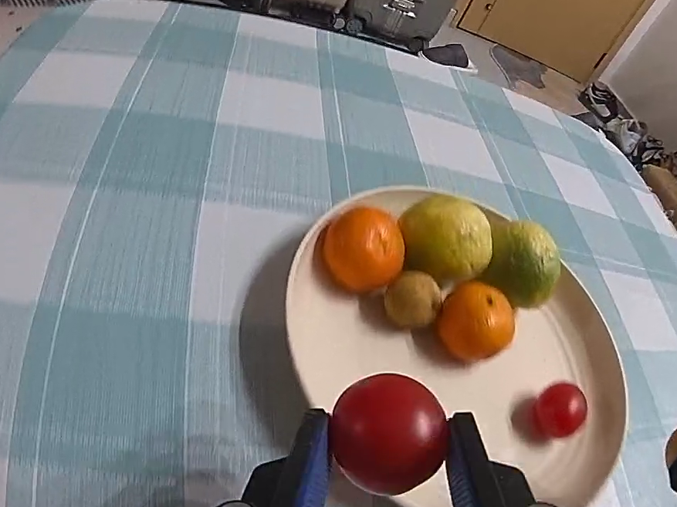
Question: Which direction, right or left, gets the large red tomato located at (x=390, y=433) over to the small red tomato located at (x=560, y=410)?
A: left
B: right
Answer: B

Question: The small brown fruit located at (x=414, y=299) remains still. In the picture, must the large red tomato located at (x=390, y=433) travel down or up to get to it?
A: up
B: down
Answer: A

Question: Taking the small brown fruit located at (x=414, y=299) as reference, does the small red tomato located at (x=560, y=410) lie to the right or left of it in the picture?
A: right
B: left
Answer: A

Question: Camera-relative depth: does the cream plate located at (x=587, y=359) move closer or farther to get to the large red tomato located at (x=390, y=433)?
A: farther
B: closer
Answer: B

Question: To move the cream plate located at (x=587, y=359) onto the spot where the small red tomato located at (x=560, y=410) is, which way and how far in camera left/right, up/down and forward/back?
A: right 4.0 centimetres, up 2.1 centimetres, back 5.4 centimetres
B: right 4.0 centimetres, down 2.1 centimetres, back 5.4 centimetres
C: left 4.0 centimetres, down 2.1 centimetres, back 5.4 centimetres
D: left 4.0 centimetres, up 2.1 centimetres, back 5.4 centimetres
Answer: C

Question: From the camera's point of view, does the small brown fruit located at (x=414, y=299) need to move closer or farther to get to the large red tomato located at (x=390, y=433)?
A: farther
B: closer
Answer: B

